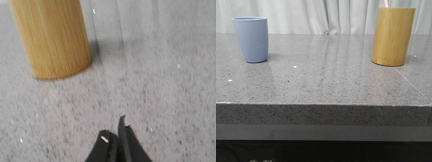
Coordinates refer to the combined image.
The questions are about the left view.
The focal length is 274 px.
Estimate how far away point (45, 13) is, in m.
0.295
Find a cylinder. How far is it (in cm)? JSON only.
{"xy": [47, 15], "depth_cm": 29.6}
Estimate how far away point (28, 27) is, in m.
0.304
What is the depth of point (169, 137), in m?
0.218
